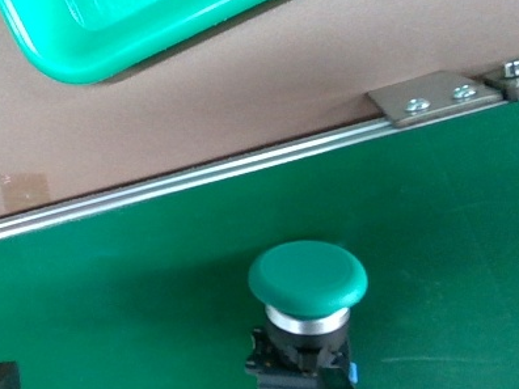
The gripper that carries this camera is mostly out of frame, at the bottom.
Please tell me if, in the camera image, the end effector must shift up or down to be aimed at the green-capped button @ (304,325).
Up.
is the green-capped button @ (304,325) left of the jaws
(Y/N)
N.
